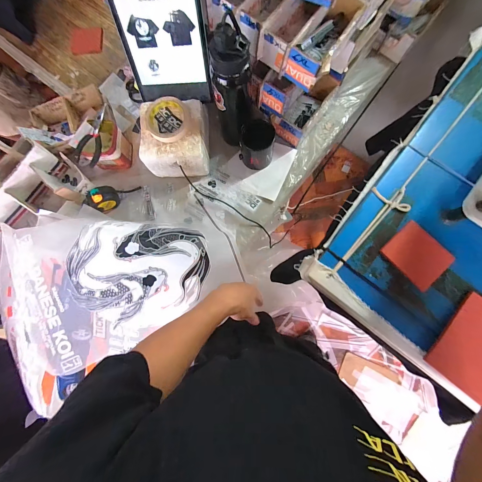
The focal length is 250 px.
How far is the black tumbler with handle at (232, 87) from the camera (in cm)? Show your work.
Edges: (227, 10), (237, 147)
Physical span parallel to the image plane ≈ 28.1 cm
Span in the image = √((237 − 227)² + (147 − 10)²) = 137 px
Depth = focal length × physical span ÷ span in the image = 250 × 28.1 ÷ 137 = 51.3 cm
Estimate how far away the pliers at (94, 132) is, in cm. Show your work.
Edges: (104, 104), (95, 166)
Physical span parallel to the image plane ≈ 14.1 cm
Span in the image = √((104 − 95)² + (166 − 104)²) = 63 px
Depth = focal length × physical span ÷ span in the image = 250 × 14.1 ÷ 63 = 56.0 cm
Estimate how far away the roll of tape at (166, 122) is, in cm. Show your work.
Edges: (167, 96), (167, 143)
Physical span parallel to the image plane ≈ 10.0 cm
Span in the image = 143 − 96 = 47 px
Depth = focal length × physical span ÷ span in the image = 250 × 10.0 ÷ 47 = 53.2 cm
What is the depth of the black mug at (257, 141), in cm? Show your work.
Edges: (260, 119), (253, 170)
Physical span parallel to the image plane ≈ 12.4 cm
Span in the image = √((260 − 253)² + (170 − 119)²) = 51 px
Depth = focal length × physical span ÷ span in the image = 250 × 12.4 ÷ 51 = 60.8 cm
